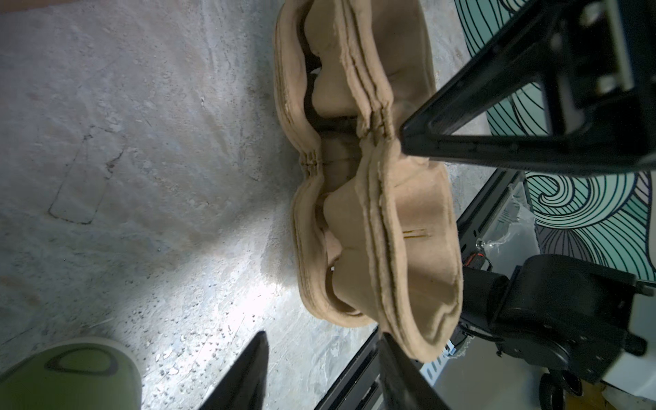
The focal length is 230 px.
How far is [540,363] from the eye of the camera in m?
0.19

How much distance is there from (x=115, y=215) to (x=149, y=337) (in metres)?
0.08

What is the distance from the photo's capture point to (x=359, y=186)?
4.01 inches

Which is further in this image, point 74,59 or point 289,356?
point 289,356

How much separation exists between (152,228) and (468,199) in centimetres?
38.4

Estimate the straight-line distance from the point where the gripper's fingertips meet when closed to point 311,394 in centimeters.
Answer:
15.8

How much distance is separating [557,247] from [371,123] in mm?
599

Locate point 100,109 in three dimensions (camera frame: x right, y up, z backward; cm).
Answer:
(-13.4, 5.7, -13.8)

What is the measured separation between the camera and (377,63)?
9.7cm

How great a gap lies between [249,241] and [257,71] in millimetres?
127

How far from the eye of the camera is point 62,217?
13.0cm

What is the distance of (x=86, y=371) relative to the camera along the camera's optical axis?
10.6 centimetres

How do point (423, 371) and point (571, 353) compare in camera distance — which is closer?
point (571, 353)

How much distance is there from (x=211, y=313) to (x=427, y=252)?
160mm

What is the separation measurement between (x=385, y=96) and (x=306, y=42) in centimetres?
7.9

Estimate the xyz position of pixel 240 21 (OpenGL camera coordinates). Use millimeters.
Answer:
(-64, 138, -178)

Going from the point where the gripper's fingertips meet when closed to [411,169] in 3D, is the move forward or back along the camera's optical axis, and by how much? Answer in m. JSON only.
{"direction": "forward", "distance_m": 0.037}

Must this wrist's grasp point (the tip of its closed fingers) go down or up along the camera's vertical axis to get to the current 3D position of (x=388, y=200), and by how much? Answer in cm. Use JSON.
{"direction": "up", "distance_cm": 5.5}

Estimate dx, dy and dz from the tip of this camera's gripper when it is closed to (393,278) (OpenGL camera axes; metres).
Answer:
(0.030, 0.025, 0.000)

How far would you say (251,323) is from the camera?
184 mm

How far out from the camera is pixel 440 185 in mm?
153

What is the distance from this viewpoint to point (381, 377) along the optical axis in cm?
9.1

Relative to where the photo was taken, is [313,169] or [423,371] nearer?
[313,169]

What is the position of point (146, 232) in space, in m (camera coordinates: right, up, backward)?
(-0.115, -0.013, -0.149)

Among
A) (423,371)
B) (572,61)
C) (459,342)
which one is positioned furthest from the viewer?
(459,342)

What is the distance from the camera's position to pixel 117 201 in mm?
142

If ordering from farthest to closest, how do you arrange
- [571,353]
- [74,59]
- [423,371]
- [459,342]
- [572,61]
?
[459,342] → [423,371] → [571,353] → [74,59] → [572,61]
